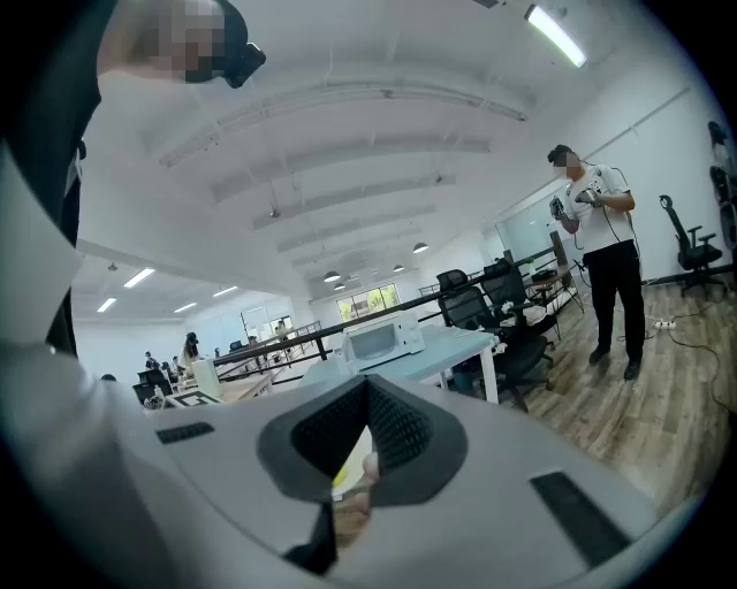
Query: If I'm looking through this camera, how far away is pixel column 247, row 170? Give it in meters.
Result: 2.06 meters.
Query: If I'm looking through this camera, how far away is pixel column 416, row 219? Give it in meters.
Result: 5.60 meters.
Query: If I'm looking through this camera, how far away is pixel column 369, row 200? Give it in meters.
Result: 4.26 meters.
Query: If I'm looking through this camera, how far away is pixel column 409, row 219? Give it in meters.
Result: 5.45 meters.
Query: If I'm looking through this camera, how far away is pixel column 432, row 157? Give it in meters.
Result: 3.14 meters.
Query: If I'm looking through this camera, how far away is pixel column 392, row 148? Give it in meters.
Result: 2.58 meters.
